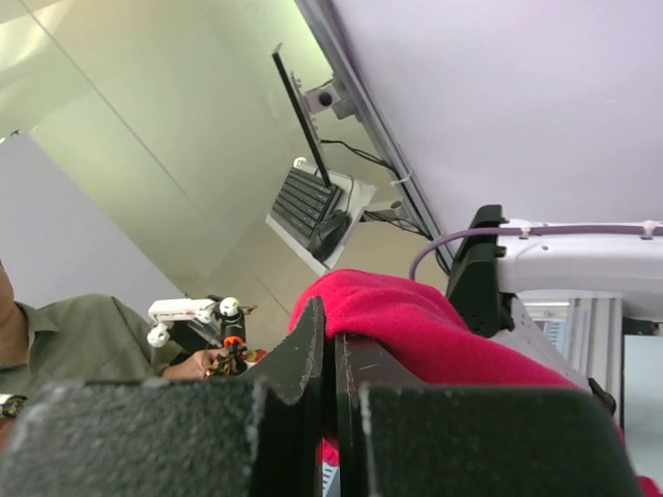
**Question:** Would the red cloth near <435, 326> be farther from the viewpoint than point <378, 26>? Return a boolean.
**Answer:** False

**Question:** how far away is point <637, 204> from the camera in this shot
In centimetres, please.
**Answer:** 63.8

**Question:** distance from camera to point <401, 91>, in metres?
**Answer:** 0.695

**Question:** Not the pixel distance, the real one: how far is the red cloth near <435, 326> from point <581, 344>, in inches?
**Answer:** 30.4

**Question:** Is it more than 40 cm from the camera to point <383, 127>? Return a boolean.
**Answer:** True

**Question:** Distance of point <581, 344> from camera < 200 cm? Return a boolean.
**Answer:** True

